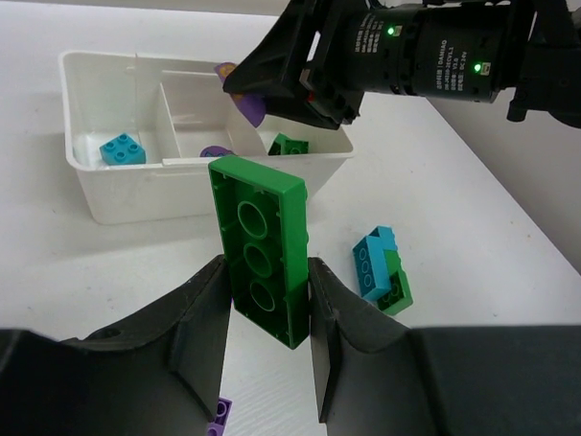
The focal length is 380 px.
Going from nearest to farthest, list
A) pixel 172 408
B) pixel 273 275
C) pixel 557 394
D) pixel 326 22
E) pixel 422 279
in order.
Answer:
pixel 557 394, pixel 172 408, pixel 273 275, pixel 326 22, pixel 422 279

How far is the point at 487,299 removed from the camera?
1.559 ft

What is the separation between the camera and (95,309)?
12.12 inches

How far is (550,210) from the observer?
62.4 cm

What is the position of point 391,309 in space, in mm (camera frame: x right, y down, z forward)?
(106, 96, 393)

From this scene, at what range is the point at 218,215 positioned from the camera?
0.126m

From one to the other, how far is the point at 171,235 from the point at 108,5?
15.88 inches

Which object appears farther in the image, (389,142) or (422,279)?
(389,142)

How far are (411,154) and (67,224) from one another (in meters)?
0.484

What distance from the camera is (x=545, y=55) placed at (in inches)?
7.61

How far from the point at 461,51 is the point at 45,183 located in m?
0.367

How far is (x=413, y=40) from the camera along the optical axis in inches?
9.34

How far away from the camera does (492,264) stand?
1.693 ft

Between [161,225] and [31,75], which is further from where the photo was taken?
[31,75]

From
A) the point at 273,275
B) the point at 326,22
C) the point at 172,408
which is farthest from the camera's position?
the point at 326,22

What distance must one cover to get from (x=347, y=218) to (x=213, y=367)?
0.372 meters

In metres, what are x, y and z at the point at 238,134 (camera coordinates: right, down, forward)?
(-0.061, -0.097, 0.438)

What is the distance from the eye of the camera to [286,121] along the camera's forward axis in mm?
493

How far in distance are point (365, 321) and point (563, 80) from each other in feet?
0.630

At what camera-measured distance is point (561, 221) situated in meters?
0.614

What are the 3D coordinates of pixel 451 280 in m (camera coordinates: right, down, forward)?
(0.203, 0.079, 0.471)

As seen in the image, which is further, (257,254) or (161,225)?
(161,225)
